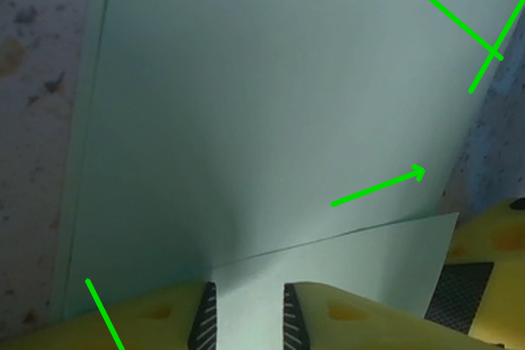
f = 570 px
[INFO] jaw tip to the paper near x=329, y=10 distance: 5 centimetres
